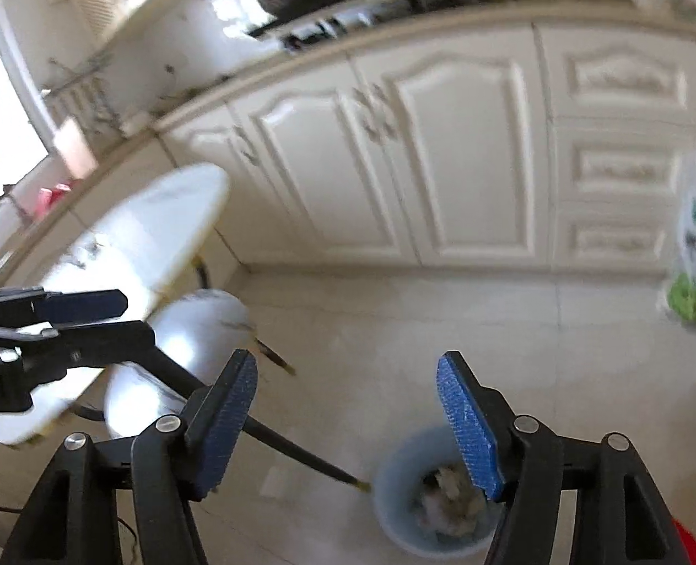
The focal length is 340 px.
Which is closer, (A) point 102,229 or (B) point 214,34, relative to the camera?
(A) point 102,229

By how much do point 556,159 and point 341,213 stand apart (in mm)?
657

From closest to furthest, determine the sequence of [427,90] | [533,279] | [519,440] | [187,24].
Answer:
1. [519,440]
2. [427,90]
3. [533,279]
4. [187,24]

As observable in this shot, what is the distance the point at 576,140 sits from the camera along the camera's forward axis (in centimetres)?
59.6

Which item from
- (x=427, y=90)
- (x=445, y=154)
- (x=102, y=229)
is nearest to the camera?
(x=102, y=229)

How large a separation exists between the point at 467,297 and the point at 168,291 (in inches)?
37.29

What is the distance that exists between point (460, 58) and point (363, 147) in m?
0.353

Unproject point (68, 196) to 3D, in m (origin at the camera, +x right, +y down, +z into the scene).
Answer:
(-0.887, -0.263, 0.779)

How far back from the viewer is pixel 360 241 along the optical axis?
44.26 inches

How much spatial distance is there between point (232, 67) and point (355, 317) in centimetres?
131.5

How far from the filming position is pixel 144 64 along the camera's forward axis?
4.491ft

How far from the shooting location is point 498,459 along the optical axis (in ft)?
0.218

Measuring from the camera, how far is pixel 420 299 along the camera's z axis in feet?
3.655

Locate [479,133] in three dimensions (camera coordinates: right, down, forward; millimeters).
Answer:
(308, -344, 695)

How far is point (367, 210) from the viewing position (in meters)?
1.011

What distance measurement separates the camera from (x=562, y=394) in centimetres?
73.0

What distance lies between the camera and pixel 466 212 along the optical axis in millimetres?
884

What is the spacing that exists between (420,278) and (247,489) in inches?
35.11

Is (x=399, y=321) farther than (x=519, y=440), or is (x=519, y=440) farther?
(x=399, y=321)

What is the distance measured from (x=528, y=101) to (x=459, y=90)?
0.513ft

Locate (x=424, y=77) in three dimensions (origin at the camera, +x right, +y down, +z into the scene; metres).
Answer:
(0.172, -0.453, 0.641)

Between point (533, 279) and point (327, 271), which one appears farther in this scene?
point (327, 271)

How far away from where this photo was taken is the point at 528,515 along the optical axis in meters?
0.048
